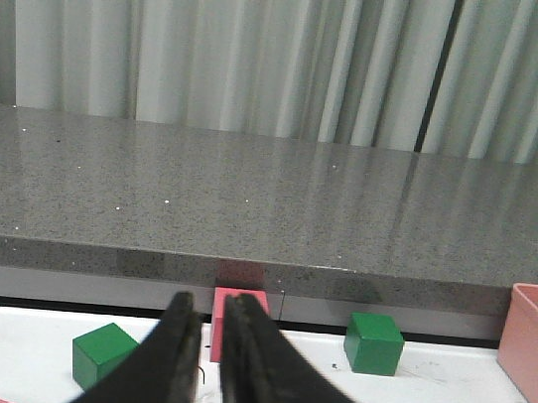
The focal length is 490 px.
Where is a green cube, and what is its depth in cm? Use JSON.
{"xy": [373, 342], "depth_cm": 53.8}
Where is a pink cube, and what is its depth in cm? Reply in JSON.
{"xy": [519, 341], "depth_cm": 55.7}
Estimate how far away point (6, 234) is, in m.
0.564
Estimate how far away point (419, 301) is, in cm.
59.5
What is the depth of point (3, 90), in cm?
115.5
